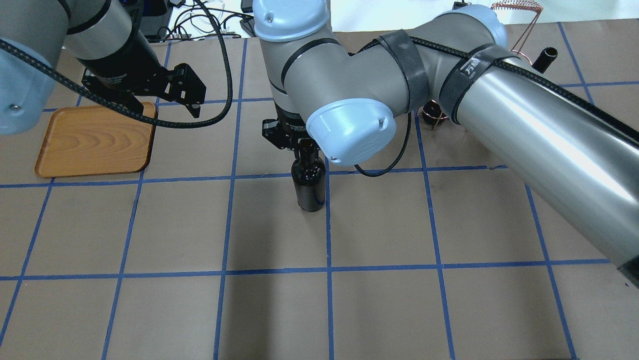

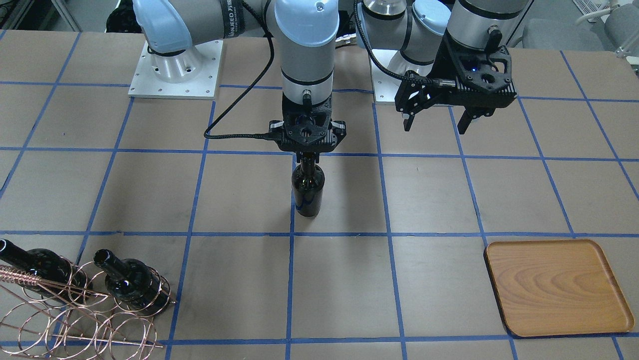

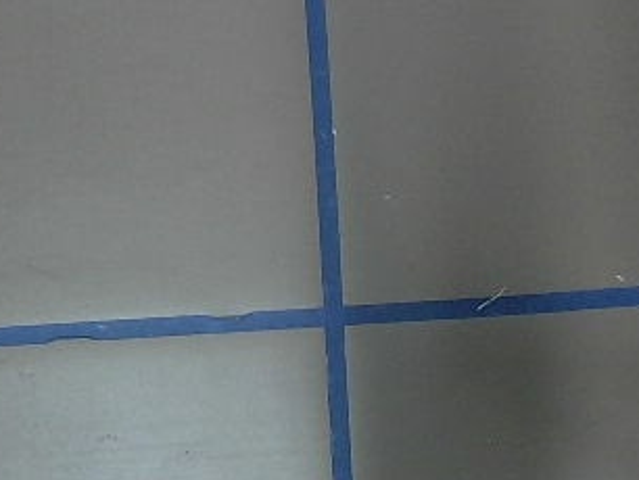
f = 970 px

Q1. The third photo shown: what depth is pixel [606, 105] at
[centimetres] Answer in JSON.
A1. {"answer_cm": 49.3}

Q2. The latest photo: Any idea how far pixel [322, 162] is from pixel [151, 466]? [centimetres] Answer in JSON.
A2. {"answer_cm": 17.8}

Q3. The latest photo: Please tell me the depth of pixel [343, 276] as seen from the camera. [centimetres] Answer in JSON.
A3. {"answer_cm": 49.0}

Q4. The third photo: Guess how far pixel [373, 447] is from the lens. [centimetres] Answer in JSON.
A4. {"answer_cm": 48.7}

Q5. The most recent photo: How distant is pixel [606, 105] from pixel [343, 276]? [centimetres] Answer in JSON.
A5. {"answer_cm": 15.7}

